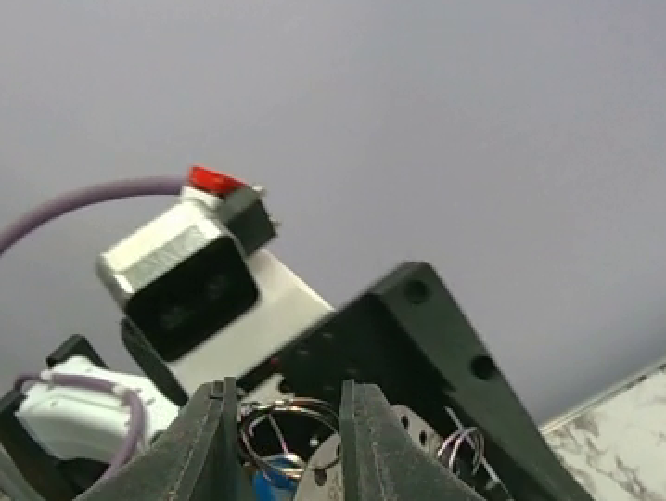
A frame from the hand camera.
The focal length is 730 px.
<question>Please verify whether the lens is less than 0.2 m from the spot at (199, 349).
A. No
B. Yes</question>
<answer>A. No</answer>
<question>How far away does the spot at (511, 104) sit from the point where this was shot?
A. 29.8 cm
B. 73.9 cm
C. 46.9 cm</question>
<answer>B. 73.9 cm</answer>
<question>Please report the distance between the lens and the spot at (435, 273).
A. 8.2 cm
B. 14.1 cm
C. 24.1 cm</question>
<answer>C. 24.1 cm</answer>
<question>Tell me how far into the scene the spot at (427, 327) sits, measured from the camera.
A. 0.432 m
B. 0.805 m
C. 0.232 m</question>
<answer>C. 0.232 m</answer>
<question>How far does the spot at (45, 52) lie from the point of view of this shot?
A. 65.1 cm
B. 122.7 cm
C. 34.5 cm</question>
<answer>A. 65.1 cm</answer>
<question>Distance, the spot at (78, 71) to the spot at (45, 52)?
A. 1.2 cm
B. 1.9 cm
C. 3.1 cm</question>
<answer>C. 3.1 cm</answer>
